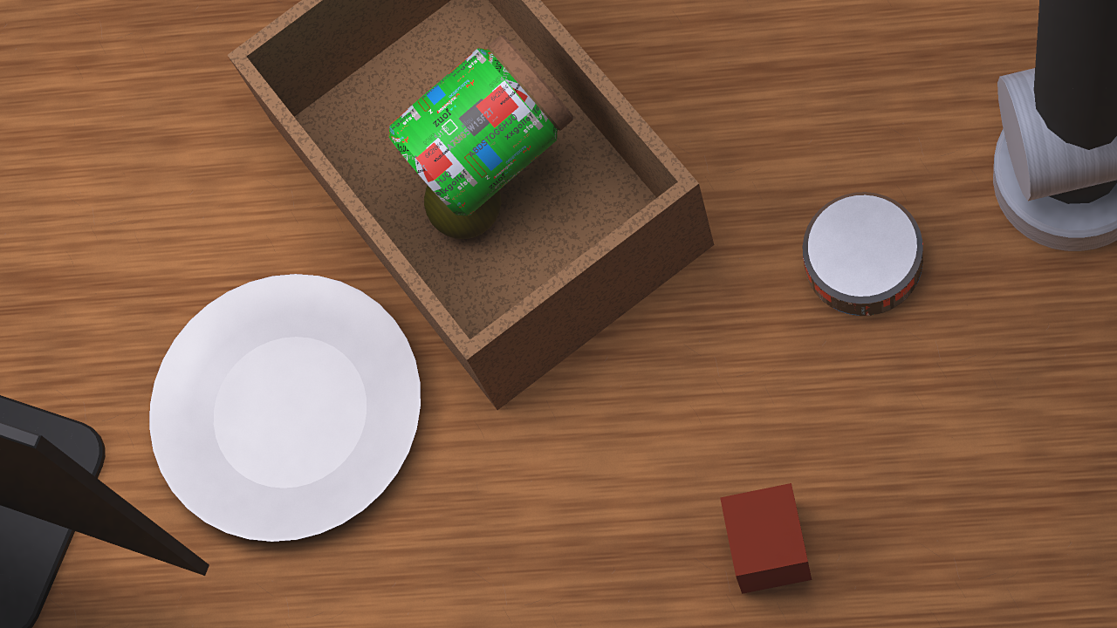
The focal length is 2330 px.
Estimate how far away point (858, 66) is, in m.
1.737
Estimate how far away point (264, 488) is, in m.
1.693
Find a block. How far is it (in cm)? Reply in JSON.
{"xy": [765, 538], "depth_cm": 157.3}
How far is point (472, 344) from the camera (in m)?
1.582
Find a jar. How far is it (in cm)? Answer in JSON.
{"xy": [479, 126], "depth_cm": 160.5}
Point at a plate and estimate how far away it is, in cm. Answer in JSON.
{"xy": [284, 407], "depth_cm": 171.2}
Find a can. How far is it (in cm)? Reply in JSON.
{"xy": [863, 254], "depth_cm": 165.1}
